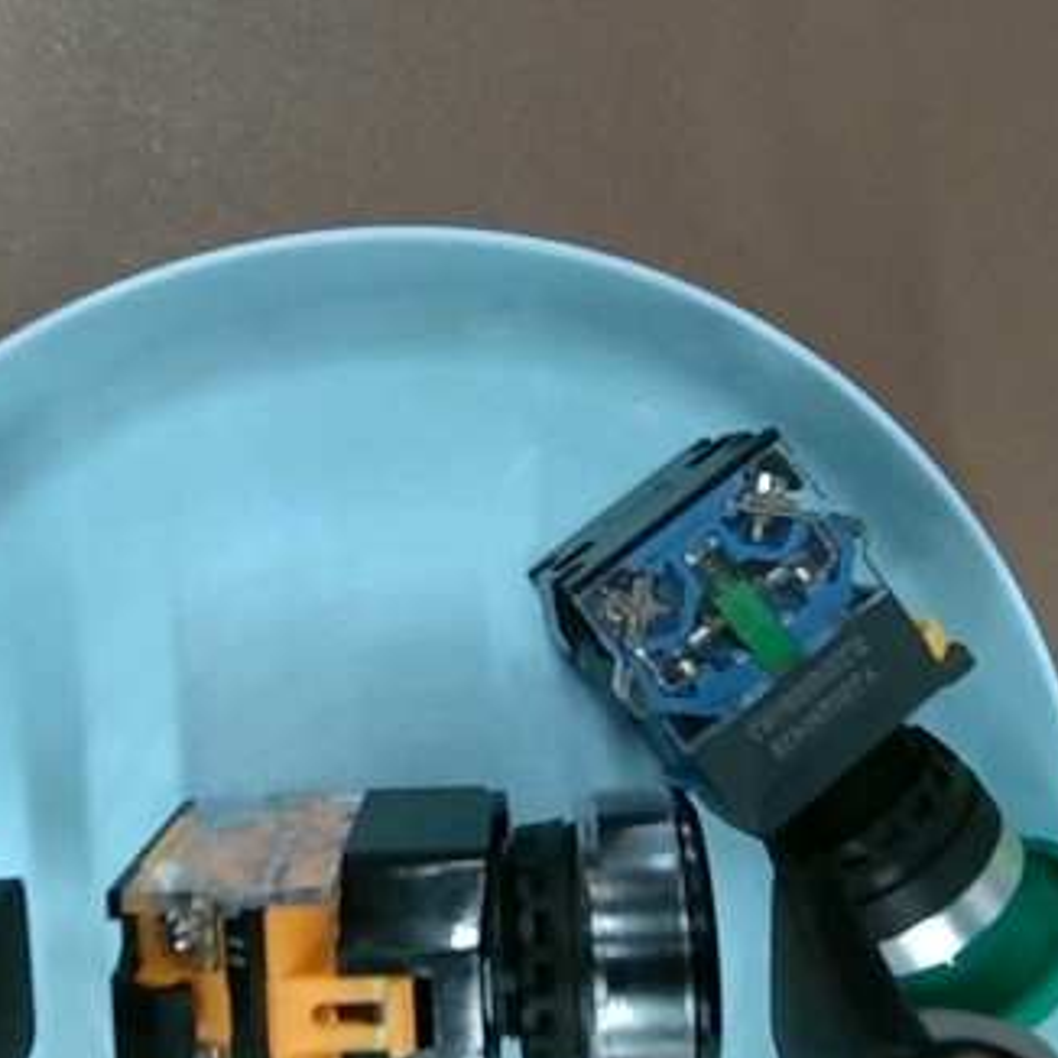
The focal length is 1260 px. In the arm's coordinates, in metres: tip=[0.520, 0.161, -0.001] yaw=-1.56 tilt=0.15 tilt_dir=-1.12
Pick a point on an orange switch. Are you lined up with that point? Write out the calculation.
Orange switch: at (410, 955)
Spot straight below the gripper: (408, 901)
Gap right in the picture ≈ -0.002 m
Gap up in the picture ≈ 0.008 m (measured in the arm's xy plane; from this camera angle, the point appears below the landing spot)
Picture right, in the arm's axes = (cos(yaw), sin(yaw)) = (cos(-1.56), sin(-1.56)) = (0.011, -1.000)
Picture up, in the arm's axes = (-sin(yaw), cos(yaw)) = (1.000, 0.011)
Move = gap right * picture right + gap up * picture up = -0.002 * (0.011, -1.000) + 0.008 * (1.000, 0.011) = (0.008, 0.002) m
Goal = tip + move = (0.520, 0.161) + (0.008, 0.002) = (0.528, 0.163) m
Length of the move = sqrt(0.008^2 + 0.002^2) = 0.008 m
Lined up (within 0.02 m)? 0.008 < 0.02, so yes
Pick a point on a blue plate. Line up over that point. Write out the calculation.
Blue plate: at (21, 608)
Spot straight below the gripper: (408, 901)
Gap right in the picture ≈ -0.049 m
Gap up in the picture ≈ 0.040 m
Picture right, in the arm's axes = (cos(yaw), sin(yaw)) = (cos(-1.56), sin(-1.56)) = (0.011, -1.000)
Picture up, in the arm's axes = (-sin(yaw), cos(yaw)) = (1.000, 0.011)
Move = gap right * picture right + gap up * picture up = -0.049 * (0.011, -1.000) + 0.040 * (1.000, 0.011) = (0.039, 0.049) m
Goal = tip + move = (0.520, 0.161) + (0.039, 0.049) = (0.559, 0.210) m
Length of the move = sqrt(0.039^2 + 0.049^2) = 0.063 m
Lined up before the move (within 0.02 m)? 0.063 >= 0.02, so no
